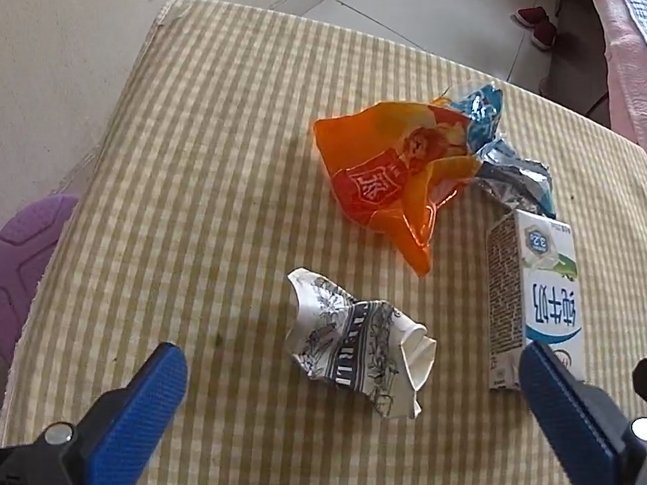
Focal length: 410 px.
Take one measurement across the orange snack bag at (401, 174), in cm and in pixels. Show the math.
Real span ≈ 9.7 cm
Opposite edges: (313, 132), (450, 198)
Apparent span = sqrt((450 - 313)^2 + (198 - 132)^2) = 152 px
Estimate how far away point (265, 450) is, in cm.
17.9
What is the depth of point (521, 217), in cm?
24.4
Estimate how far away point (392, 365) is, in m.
0.180
